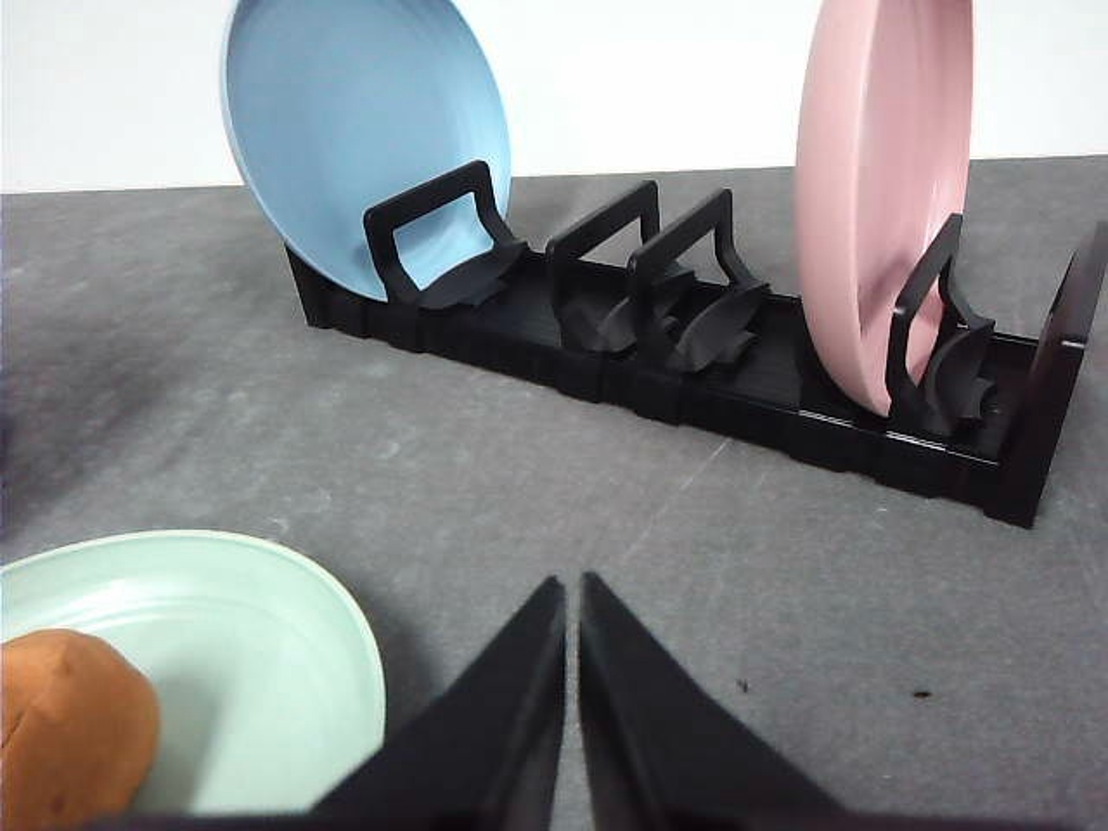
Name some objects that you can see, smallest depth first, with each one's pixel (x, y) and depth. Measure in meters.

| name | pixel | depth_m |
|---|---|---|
| orange-brown bread roll | [80, 726] | 0.199 |
| light green plate | [267, 677] | 0.256 |
| pink plate | [883, 139] | 0.355 |
| black dish rack | [670, 324] | 0.426 |
| light blue plate | [333, 109] | 0.444 |

